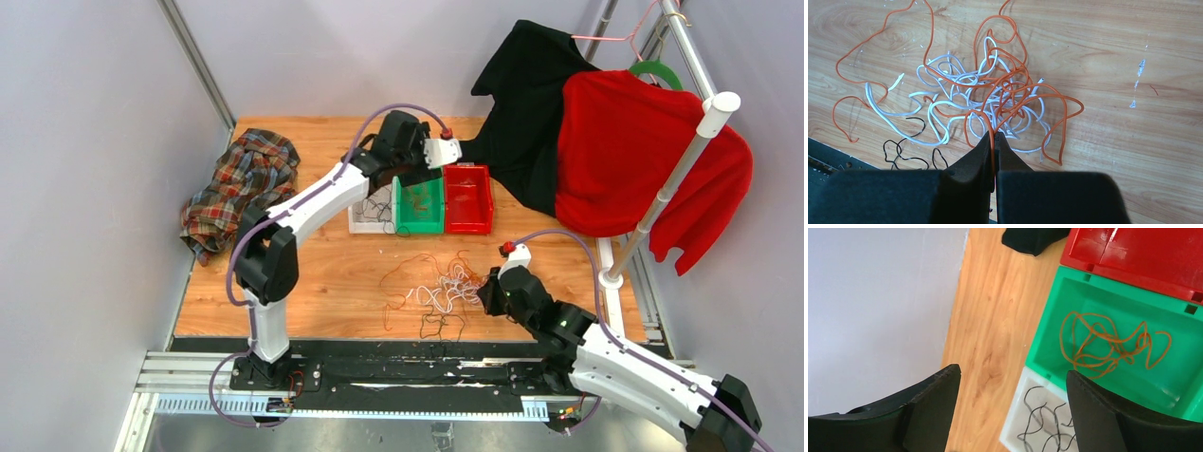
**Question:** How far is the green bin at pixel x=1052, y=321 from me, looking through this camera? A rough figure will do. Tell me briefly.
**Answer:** Close to 10 inches.

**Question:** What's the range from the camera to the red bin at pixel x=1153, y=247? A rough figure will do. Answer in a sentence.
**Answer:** The red bin at pixel x=1153, y=247 sits about 9 inches away.

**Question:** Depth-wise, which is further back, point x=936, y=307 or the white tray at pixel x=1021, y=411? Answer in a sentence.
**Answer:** The more distant is point x=936, y=307.

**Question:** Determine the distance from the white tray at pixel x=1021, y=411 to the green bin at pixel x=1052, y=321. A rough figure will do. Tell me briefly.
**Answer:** Estimated: 5 inches.

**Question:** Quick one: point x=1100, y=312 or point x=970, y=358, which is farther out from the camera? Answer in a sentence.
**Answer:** It would be point x=970, y=358.

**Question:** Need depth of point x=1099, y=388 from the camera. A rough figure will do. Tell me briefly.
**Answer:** Approximately 4 inches.

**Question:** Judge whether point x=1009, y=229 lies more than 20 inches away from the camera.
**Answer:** no

